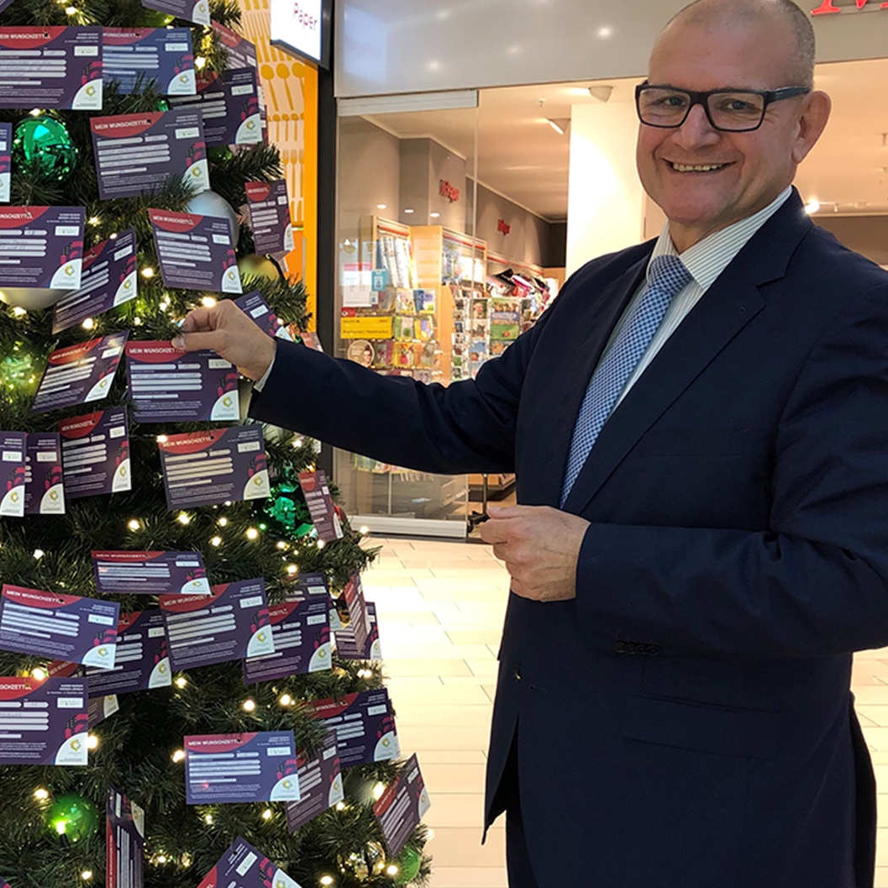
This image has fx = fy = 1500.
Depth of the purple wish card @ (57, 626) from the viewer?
5.3 ft.

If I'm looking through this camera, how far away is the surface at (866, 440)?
4.5 ft.

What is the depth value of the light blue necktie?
5.2 ft.

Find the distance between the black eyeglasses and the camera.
4.8 ft.

